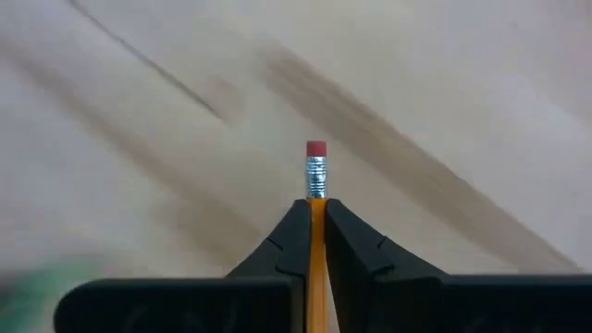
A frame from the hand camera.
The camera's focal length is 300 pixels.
Prompt: Estimate how far from the lens point (135, 203) is.
Response: Approximately 16.1 centimetres.

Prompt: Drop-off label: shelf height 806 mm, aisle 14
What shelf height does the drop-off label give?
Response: The label gives a shelf height of 806 mm.

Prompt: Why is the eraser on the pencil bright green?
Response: The eraser isn't green; it's red.

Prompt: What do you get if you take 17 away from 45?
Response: 28

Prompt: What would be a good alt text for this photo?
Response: A pencil with an eraser on its end is held upright between dark gripper jaws above a blurry pale surface.

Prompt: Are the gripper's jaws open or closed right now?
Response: Closed on a pencil

Prompt: how far apart the orange pencil @ (315, 180) and point (232, 77)
Response: It's about 7.2 centimetres.

Prompt: What's the range from the camera to the orange pencil @ (315, 180)?
Response: Maybe 10.7 centimetres.

Prompt: Tell me how far into the scene point (96, 164) sits, measured from the camera.
Response: Approximately 16.2 centimetres.

